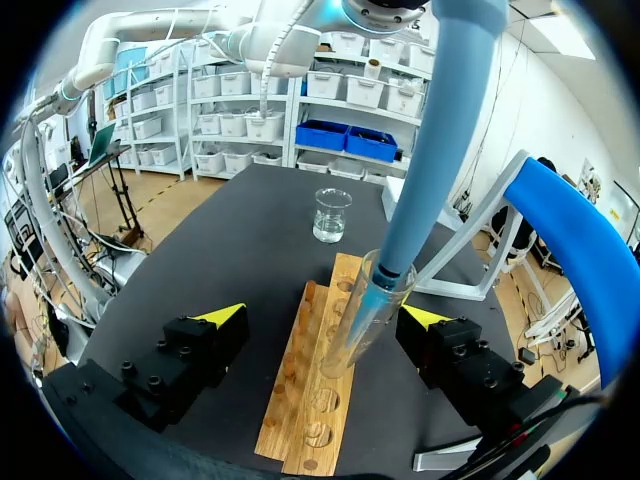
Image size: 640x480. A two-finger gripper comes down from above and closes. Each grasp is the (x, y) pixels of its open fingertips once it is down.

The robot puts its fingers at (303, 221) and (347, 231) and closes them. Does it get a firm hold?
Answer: No

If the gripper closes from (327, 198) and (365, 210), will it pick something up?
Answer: No

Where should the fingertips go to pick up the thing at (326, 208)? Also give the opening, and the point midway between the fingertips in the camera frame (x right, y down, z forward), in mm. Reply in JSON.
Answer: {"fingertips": [[308, 207], [354, 215]], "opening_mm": 85, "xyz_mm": [13, -40, 382]}

